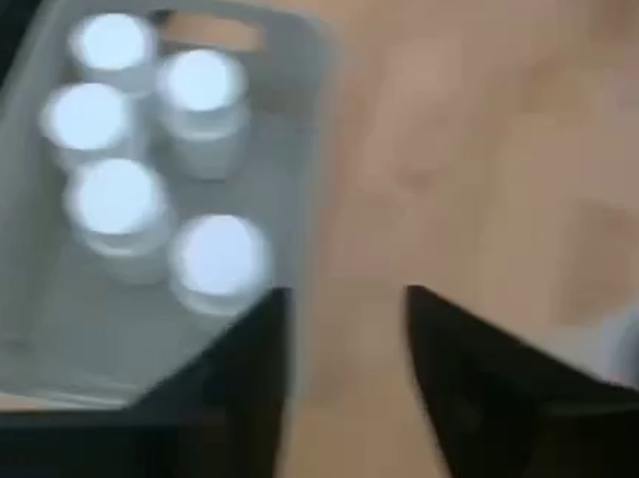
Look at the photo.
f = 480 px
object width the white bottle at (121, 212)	4 cm
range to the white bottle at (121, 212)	20 cm
